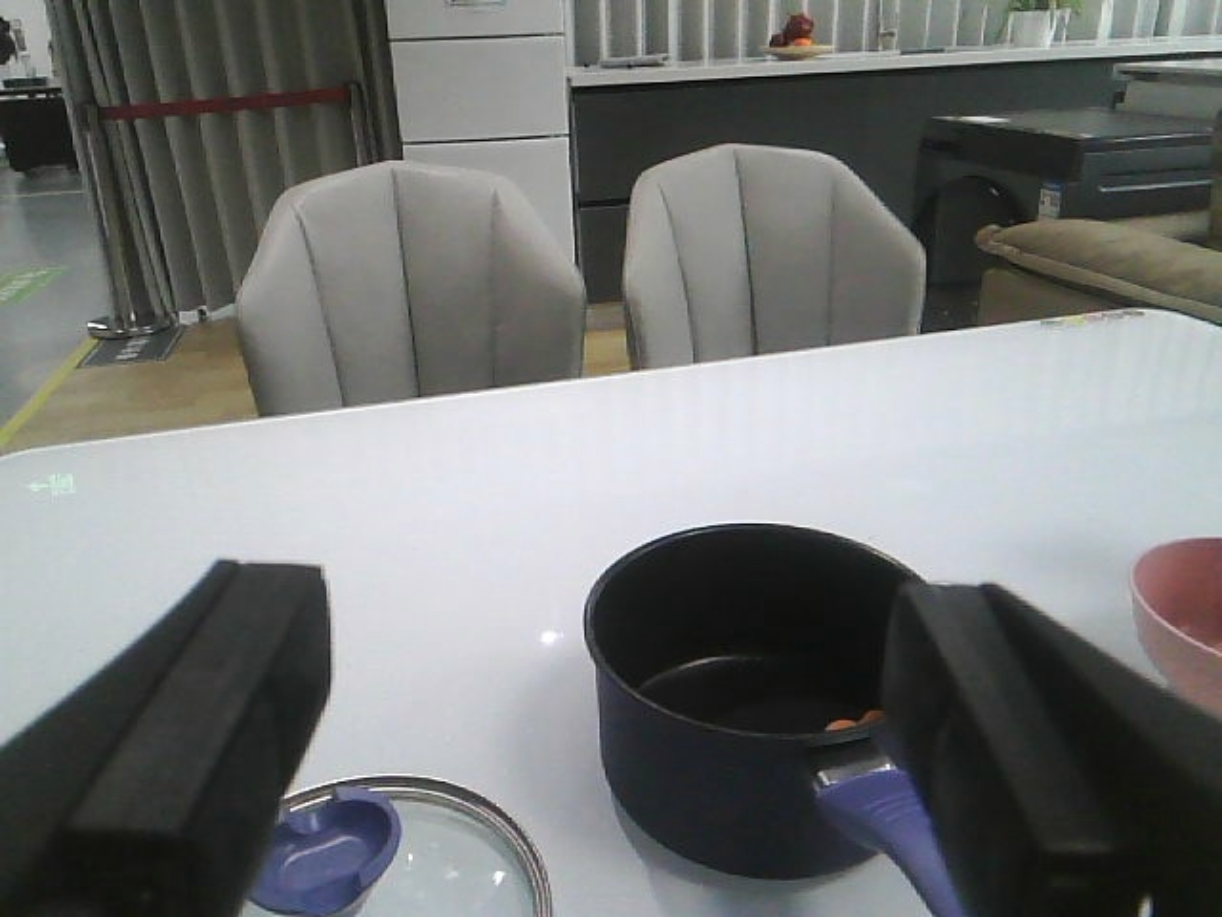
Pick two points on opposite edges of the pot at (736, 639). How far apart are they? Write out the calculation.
True size ≈ 17.1 cm
Edges: (741, 525), (784, 877)
Size in pixels = √((784 - 741)² + (877 - 525)²) = 355 px
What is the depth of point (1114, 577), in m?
0.608
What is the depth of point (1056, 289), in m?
1.662
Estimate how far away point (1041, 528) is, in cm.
67.0
